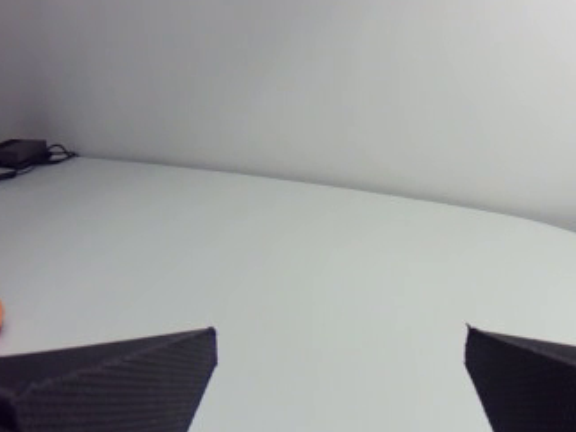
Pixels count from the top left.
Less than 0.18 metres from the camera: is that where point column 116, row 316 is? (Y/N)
N
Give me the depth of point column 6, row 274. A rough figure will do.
0.50 metres
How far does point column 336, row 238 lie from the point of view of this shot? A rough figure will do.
0.61 metres
